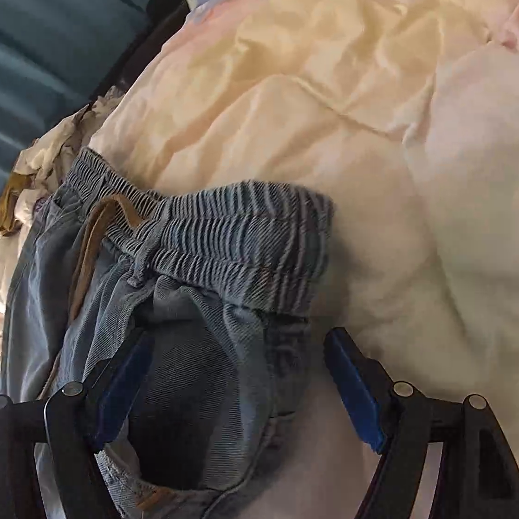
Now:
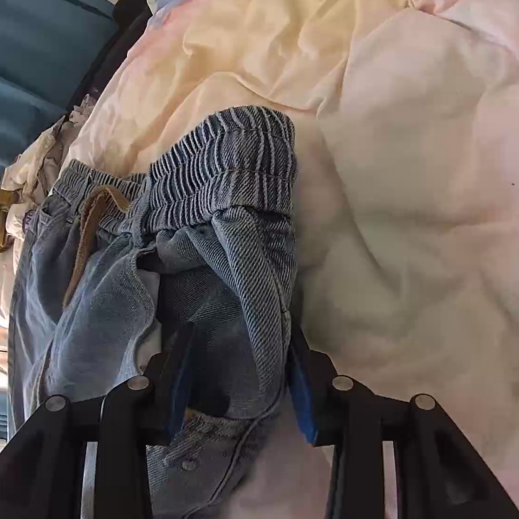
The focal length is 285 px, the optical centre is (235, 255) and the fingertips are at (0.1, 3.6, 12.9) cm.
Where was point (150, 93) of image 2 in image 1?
[192, 89]
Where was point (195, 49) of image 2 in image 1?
[250, 45]
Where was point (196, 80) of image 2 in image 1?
[251, 78]
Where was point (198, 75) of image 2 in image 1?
[253, 74]
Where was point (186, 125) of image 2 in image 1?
[236, 131]
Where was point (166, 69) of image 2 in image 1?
[213, 64]
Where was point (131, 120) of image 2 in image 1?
[167, 116]
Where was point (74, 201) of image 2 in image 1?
[87, 199]
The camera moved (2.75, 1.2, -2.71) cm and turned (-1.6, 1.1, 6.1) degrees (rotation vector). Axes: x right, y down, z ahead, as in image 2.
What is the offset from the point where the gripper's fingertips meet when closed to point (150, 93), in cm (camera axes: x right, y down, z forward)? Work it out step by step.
Match in image 1: (192, 89)
Lens distortion: too large to triangulate
Depth ≈ 25.1 cm
Right of the camera ≈ -8.9 cm
Down from the camera ≈ -16.8 cm
From the fingertips = (right, down, depth) - fingertips = (-8.9, -16.8, 25.1) - (0.1, 3.6, 12.9) = (-9.0, -20.4, 12.2) cm
Would the fingertips close on that exact spot? no
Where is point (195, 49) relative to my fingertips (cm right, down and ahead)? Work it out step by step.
Match in image 1: (250, 45)
Lens distortion: too large to triangulate
Depth ≈ 21.9 cm
Right of the camera ≈ -3.9 cm
Down from the camera ≈ -19.8 cm
From the fingertips = (right, down, depth) - fingertips = (-3.9, -19.8, 21.9) - (0.1, 3.6, 12.9) = (-4.0, -23.4, 9.0) cm
Would the fingertips close on that exact spot? no
